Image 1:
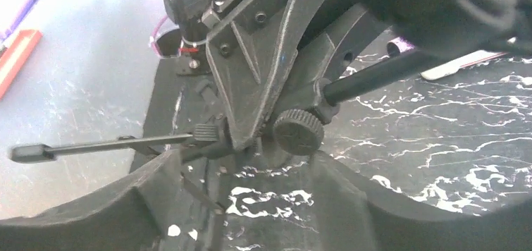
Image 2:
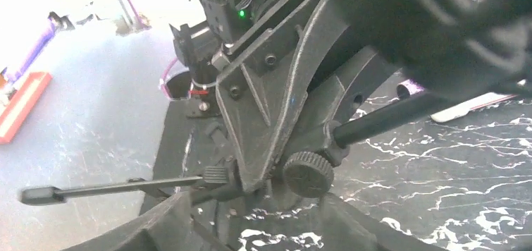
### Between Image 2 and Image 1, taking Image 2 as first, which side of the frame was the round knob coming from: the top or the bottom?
The bottom.

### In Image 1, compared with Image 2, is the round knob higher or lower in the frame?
Higher.

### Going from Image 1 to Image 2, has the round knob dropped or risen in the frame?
Dropped.

